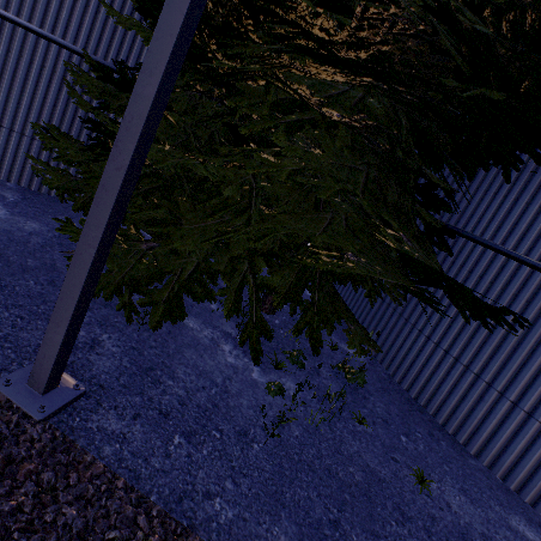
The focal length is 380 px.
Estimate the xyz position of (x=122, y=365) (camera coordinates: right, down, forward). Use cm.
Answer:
(-156, 98, 400)

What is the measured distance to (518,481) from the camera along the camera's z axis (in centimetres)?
556

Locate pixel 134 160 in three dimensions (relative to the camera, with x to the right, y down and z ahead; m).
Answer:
(-0.96, -0.78, 2.58)

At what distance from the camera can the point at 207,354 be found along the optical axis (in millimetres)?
4959

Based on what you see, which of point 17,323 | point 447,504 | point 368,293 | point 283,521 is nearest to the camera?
point 283,521

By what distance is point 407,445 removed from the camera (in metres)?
5.32

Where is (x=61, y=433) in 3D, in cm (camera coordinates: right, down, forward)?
(-160, 124, 292)

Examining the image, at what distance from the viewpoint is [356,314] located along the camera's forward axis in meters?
8.51

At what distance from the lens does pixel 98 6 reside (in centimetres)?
633

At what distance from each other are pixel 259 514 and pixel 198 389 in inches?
54.9

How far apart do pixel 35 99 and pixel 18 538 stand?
23.3ft

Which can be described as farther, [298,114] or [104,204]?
[298,114]

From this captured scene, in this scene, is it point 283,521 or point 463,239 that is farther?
point 463,239

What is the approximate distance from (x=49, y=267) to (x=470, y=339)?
6307 mm

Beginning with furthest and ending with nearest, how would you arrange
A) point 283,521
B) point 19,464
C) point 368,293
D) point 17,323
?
point 368,293
point 17,323
point 283,521
point 19,464

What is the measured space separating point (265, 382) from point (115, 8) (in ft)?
22.7

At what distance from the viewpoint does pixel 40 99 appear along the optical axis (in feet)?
21.7

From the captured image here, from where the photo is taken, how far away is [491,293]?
616cm

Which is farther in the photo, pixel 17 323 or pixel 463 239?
pixel 463 239

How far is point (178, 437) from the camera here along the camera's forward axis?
11.6ft

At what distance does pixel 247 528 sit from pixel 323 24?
3.90 m

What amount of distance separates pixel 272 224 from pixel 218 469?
99.2 inches

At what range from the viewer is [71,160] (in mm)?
6323
